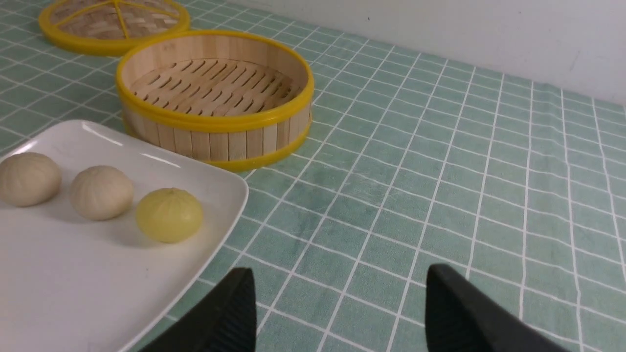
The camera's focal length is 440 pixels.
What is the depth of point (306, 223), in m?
0.436
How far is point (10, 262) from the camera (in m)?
0.361
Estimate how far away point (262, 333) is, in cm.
33.9
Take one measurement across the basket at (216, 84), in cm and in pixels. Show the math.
Physical size ≈ 22.5 cm
Edge pixels: (119, 64), (310, 123)
Size in pixels = √((310 − 119)² + (123 − 64)²) = 200 px
